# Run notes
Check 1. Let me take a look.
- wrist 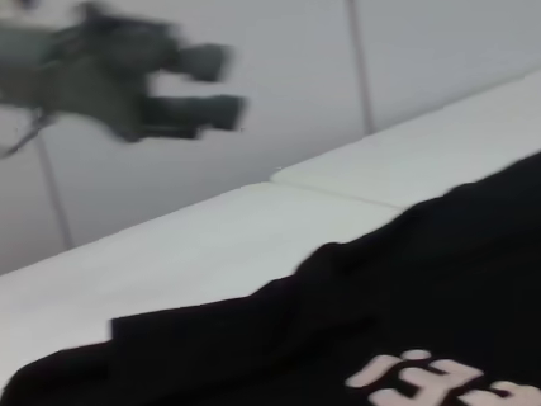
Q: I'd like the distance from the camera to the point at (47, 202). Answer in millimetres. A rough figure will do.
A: 878mm
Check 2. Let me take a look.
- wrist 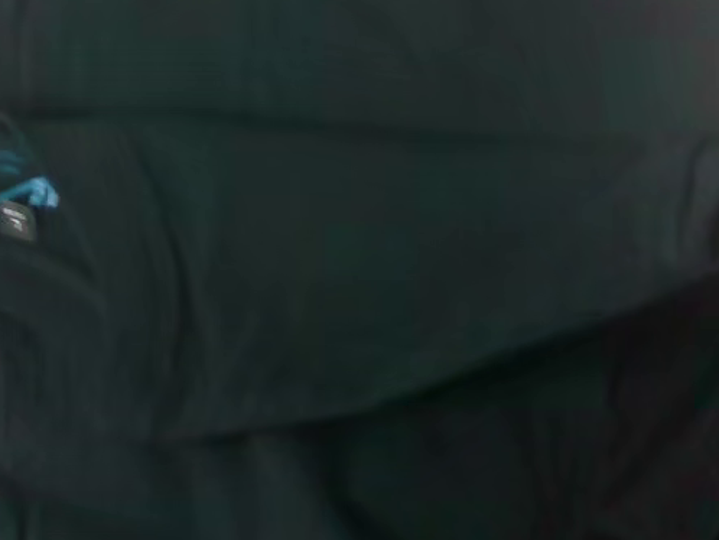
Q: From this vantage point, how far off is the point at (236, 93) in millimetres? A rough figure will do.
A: 308mm
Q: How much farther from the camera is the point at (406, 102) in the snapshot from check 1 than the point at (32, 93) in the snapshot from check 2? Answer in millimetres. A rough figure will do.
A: 685mm
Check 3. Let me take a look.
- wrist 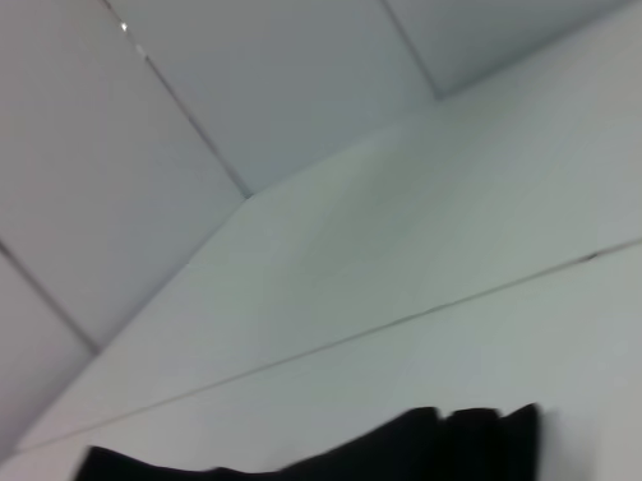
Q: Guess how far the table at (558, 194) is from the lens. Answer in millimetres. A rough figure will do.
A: 555mm
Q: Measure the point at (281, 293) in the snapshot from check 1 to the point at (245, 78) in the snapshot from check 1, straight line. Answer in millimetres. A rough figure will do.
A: 443mm
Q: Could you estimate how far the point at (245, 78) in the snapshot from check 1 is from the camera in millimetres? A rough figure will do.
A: 927mm
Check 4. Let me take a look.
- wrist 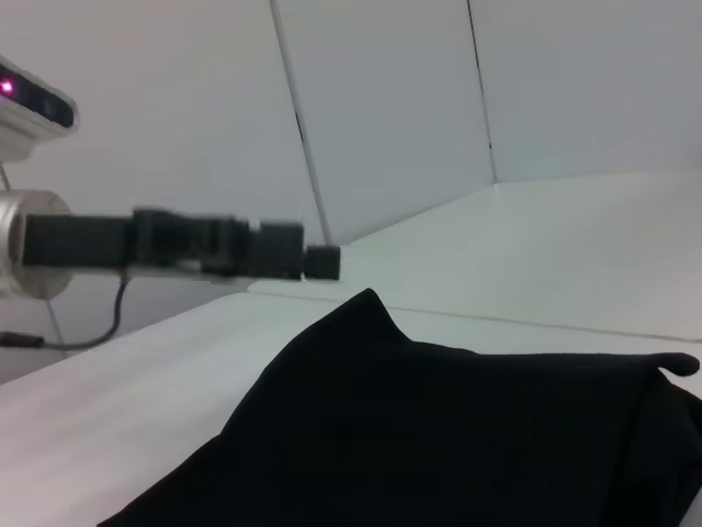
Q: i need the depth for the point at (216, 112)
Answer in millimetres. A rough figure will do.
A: 926mm
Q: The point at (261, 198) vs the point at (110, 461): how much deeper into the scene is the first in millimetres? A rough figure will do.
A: 505mm
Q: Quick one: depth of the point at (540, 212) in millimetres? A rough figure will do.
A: 949mm
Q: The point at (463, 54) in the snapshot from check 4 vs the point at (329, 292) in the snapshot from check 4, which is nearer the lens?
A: the point at (329, 292) in the snapshot from check 4
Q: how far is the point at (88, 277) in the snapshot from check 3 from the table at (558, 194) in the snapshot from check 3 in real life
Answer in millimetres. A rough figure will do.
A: 715mm
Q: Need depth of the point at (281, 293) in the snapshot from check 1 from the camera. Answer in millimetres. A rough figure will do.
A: 541mm
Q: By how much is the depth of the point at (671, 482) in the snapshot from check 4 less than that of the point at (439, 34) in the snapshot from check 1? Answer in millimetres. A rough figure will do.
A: 720mm
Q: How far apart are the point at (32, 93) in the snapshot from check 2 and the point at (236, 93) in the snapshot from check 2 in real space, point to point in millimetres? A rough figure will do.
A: 91mm
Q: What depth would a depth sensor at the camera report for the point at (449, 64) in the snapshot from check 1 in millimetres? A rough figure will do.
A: 1041mm
